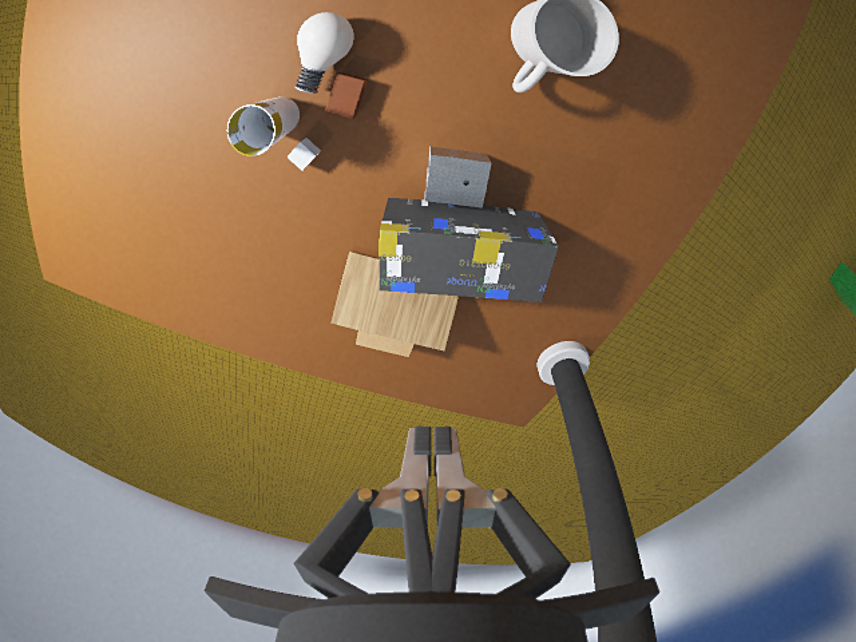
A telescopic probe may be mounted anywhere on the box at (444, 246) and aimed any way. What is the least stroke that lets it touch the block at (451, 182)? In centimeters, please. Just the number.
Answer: 1.1
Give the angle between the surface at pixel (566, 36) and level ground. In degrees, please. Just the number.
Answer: 0
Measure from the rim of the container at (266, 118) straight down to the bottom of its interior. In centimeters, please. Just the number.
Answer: 8.3
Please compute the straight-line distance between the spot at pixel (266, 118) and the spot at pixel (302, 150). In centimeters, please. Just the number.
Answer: 6.5
